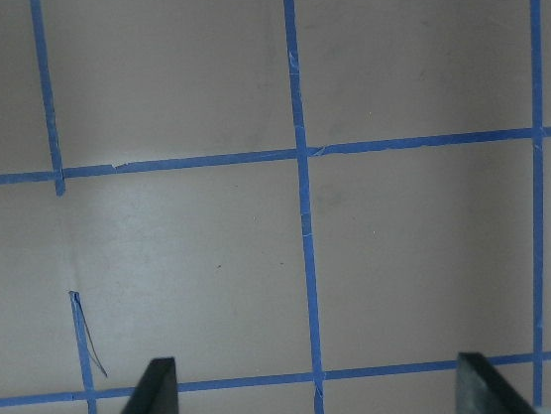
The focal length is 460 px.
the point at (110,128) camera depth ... 459 mm.
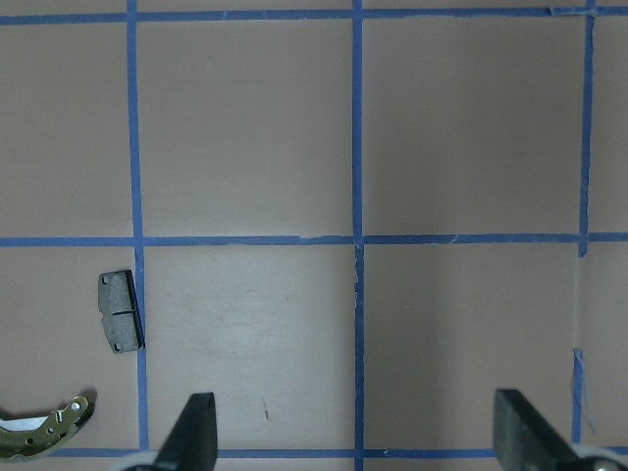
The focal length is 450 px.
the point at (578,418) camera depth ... 503 mm.
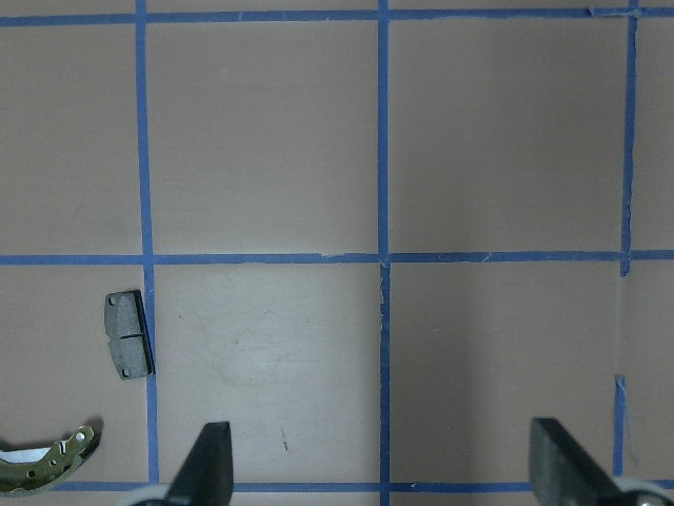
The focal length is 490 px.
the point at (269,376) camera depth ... 502 mm.
